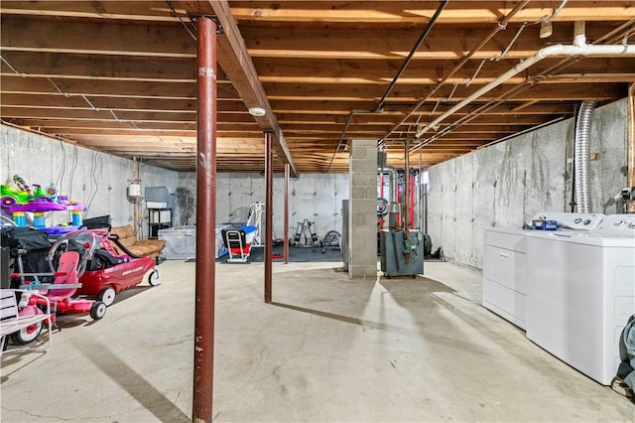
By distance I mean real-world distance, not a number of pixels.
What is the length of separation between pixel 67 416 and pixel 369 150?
4.66m

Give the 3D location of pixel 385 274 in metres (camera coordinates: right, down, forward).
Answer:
(1.14, 1.06, 4.96)

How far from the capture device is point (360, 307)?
348cm

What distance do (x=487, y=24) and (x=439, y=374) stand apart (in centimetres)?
268

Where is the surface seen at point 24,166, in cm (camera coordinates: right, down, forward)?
(-429, -66, 430)

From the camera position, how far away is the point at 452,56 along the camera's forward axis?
239cm

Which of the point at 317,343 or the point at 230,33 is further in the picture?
the point at 317,343

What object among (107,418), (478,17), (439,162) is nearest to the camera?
(107,418)

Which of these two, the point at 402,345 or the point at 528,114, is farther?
the point at 528,114

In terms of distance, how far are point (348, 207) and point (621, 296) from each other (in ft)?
12.6

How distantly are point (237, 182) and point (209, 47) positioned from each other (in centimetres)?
848

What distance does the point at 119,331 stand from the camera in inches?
111

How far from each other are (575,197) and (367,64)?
9.02ft

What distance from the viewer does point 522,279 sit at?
279 centimetres

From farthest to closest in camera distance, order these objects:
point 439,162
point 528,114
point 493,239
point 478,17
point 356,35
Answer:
point 439,162 → point 528,114 → point 493,239 → point 356,35 → point 478,17

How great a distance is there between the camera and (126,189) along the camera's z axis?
23.0 ft

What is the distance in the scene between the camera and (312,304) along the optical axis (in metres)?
3.61

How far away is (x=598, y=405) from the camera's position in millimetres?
1753

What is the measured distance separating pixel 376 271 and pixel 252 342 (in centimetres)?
286

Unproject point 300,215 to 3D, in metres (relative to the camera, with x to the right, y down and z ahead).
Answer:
(-0.58, 0.15, 9.91)

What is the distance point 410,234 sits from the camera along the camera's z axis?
16.3ft

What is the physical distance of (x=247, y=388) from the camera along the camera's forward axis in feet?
6.27

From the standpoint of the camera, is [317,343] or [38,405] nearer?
[38,405]
